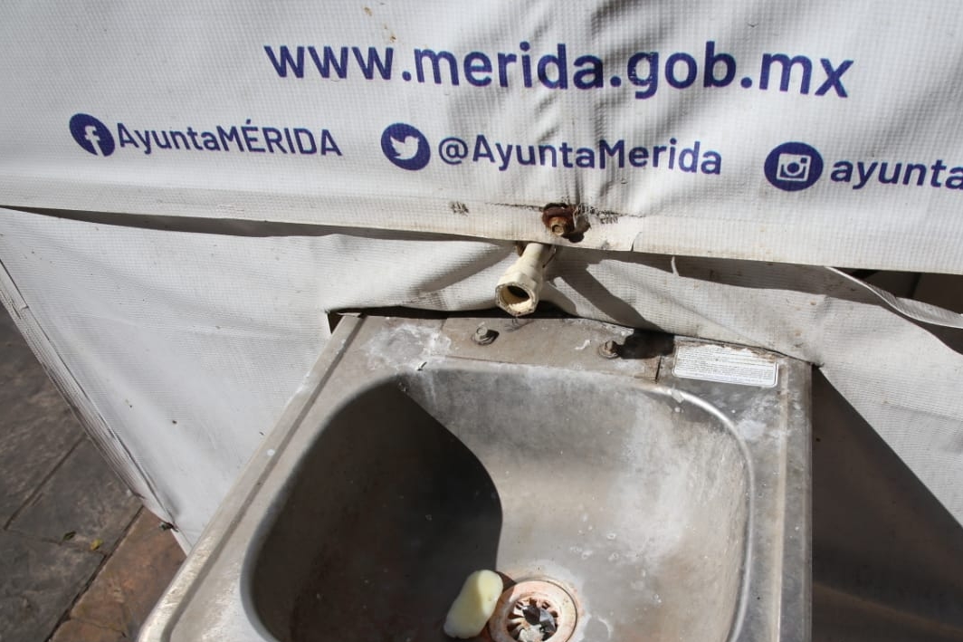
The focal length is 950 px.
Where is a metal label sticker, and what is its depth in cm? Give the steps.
Pixel: (726, 364)
Edge pixels: (675, 359), (778, 372)
Apparent size = √((778 - 675)² + (372 - 359)²) = 104 px
Real size ≈ 7.1 cm
Distance = focal length · real size / apparent size = 950 · 7.1 / 104 = 64.9 cm
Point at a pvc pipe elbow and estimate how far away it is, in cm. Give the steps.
Pixel: (524, 281)
Edge pixels: (508, 313), (543, 244)
Apparent size = √((543 - 508)² + (313 - 244)²) = 77 px
Real size ≈ 4.8 cm
Distance = focal length · real size / apparent size = 950 · 4.8 / 77 = 59.2 cm
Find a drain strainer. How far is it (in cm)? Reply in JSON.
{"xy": [532, 620], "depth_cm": 66.0}
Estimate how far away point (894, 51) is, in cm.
48.3
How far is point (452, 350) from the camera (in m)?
0.673
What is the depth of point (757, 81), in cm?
51.2
